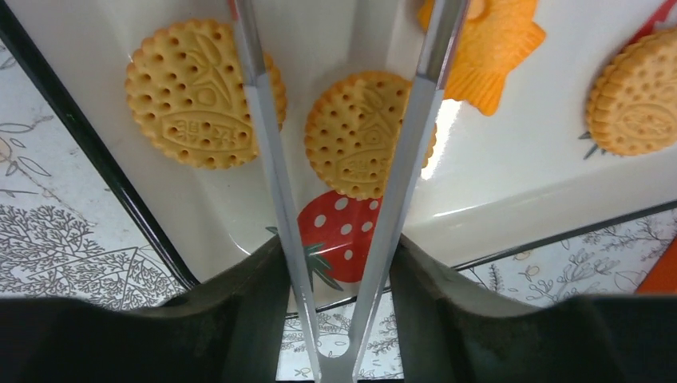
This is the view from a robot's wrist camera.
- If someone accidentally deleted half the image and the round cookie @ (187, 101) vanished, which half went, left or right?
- left
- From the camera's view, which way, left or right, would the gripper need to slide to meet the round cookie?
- left
